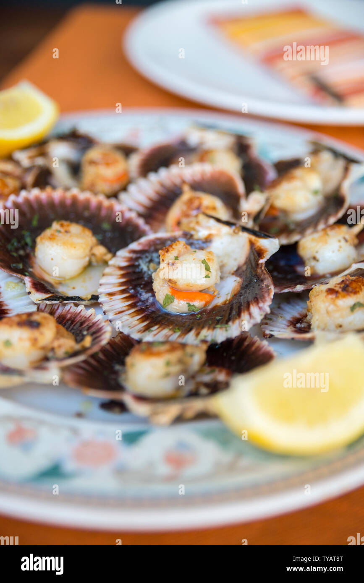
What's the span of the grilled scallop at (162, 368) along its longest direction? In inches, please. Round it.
1 in.
